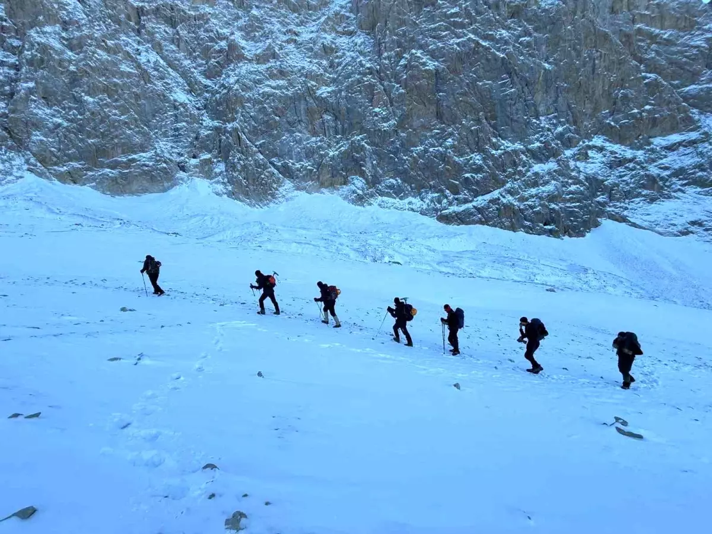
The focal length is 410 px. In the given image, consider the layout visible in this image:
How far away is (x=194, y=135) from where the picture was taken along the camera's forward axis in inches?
2391

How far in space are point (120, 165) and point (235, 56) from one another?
26249mm

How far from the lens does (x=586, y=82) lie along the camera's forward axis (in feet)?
207

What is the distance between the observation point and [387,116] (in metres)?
62.9

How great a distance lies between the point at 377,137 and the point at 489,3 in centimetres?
2820

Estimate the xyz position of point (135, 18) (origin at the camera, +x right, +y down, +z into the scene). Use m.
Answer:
(-34.32, -38.76, 64.38)

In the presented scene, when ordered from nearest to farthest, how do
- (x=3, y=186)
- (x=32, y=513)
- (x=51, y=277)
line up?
1. (x=32, y=513)
2. (x=51, y=277)
3. (x=3, y=186)

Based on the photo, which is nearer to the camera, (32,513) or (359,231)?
(32,513)

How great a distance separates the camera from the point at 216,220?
4472 cm

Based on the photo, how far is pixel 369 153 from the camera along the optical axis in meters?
60.9

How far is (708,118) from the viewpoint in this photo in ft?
198

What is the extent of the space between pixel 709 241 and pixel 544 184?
65.6 feet

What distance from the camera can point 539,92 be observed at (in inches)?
2446

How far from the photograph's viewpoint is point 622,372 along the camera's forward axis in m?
9.95

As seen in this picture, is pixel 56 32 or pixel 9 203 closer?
pixel 9 203

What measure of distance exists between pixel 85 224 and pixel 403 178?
3975 cm

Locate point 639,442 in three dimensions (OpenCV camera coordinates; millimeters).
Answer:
(4211, 2606, 6145)

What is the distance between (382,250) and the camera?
3822 centimetres

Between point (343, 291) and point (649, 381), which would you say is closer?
point (649, 381)

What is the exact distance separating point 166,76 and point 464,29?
1833 inches

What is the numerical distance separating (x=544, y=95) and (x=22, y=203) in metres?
67.0

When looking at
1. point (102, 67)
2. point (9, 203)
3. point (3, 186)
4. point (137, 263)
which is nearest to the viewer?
point (137, 263)

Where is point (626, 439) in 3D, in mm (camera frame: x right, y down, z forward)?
(4040, 2585, 6180)
